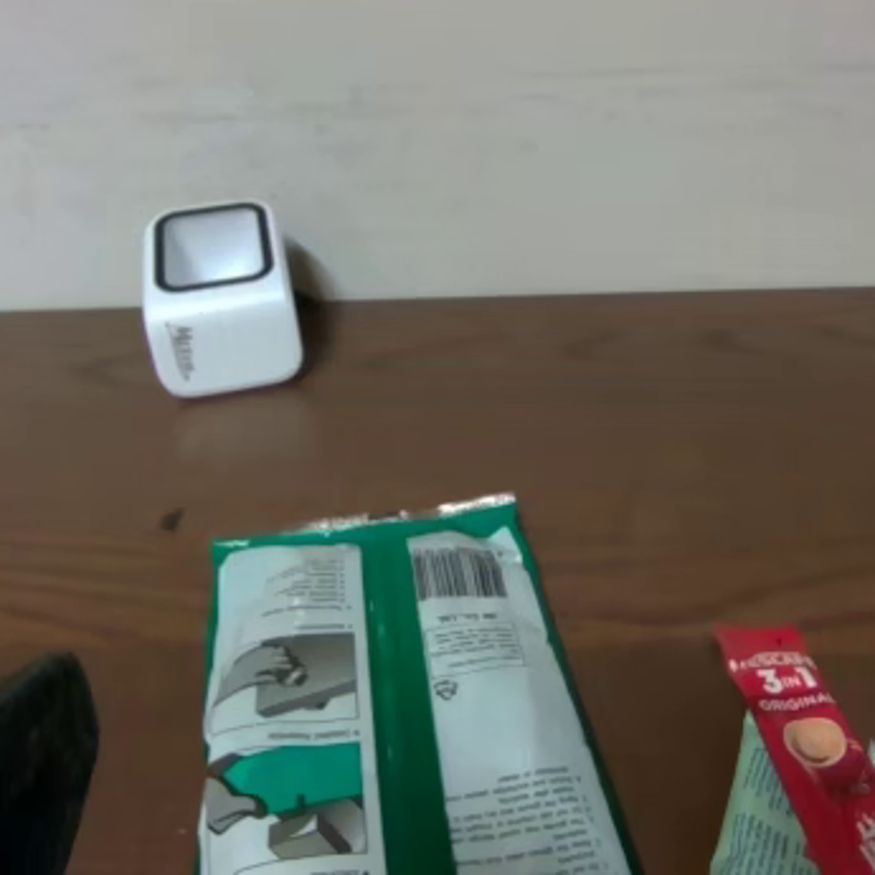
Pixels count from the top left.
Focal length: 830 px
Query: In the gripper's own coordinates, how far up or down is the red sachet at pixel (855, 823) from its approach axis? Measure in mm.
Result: 119 mm down.
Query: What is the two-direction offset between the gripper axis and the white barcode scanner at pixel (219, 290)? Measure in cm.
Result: 16.4 cm to the left, then 6.5 cm down.
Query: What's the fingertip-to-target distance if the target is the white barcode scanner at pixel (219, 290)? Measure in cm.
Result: Approx. 44.0 cm.
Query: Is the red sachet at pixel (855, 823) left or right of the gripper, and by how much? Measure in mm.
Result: 98 mm to the right.
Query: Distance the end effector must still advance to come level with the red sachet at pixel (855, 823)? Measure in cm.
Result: Approx. 8.3 cm.
